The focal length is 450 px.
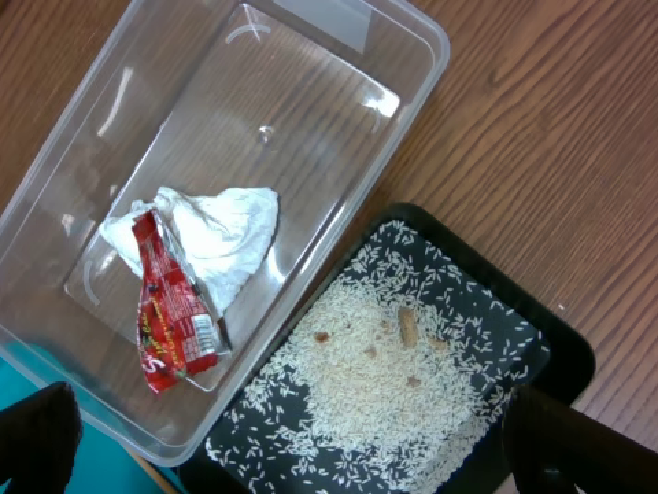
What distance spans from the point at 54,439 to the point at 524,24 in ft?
1.338

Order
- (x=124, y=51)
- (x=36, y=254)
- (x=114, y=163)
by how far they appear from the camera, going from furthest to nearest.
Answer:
(x=114, y=163) > (x=36, y=254) > (x=124, y=51)

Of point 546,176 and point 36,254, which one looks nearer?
point 36,254

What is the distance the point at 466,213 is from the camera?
0.362 meters

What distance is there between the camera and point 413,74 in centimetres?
30.5

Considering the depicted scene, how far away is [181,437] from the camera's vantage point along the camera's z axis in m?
0.361

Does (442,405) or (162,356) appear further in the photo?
(442,405)

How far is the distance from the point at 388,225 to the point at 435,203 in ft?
0.134

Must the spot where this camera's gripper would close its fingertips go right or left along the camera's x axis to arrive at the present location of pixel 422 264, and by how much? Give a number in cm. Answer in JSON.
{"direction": "right", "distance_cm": 8.2}

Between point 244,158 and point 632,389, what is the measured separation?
0.353 metres

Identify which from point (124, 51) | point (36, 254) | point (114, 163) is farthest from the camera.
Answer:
point (114, 163)

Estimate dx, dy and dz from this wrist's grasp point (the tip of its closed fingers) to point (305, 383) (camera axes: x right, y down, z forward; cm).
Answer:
(-1.1, 7.6, 26.5)

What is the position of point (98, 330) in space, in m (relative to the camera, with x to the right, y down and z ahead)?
(-0.198, 0.071, 0.363)

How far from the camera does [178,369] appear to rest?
332 mm

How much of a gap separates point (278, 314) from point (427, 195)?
0.534ft

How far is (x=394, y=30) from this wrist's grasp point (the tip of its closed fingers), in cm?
25.7

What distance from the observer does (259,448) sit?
361mm

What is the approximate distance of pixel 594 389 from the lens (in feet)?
1.184

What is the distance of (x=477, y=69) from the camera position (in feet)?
1.187

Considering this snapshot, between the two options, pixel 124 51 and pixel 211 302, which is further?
pixel 211 302

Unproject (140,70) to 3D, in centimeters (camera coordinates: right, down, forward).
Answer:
(-13.2, -12.4, 30.0)

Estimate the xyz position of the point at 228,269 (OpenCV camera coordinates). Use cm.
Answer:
(-7.8, 1.7, 33.6)

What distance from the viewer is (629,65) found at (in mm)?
361

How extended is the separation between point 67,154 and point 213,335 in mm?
168

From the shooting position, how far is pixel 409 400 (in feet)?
1.174

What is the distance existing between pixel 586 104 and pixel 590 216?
8.6 centimetres

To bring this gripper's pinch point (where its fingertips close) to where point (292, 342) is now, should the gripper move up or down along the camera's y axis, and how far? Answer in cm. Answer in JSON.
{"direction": "down", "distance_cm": 4.3}
